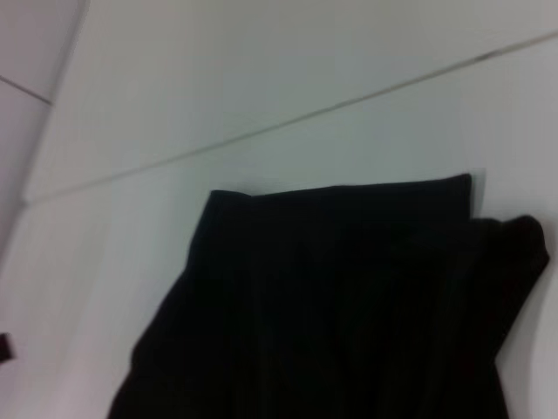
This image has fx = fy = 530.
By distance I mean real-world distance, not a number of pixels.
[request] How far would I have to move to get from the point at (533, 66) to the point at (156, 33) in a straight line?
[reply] 51 centimeters
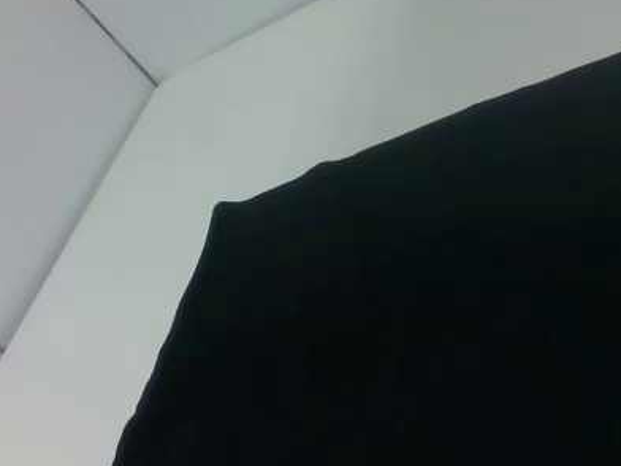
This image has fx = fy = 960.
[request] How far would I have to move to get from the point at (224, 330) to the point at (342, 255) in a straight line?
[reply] 11 centimeters
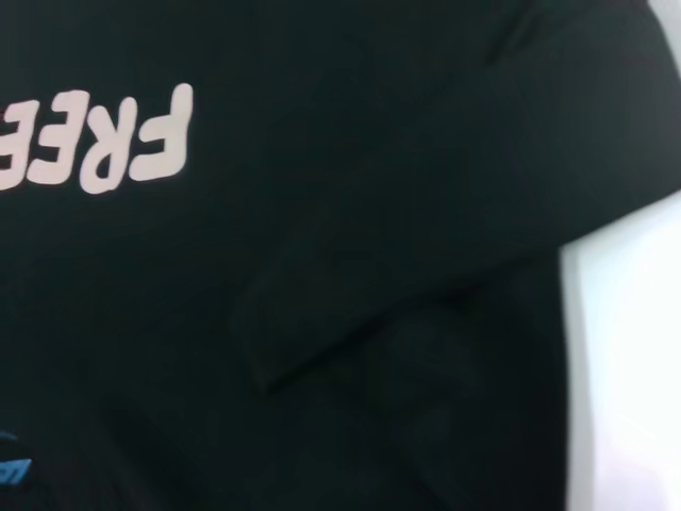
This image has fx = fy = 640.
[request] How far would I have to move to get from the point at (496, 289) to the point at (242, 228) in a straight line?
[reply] 11 centimeters
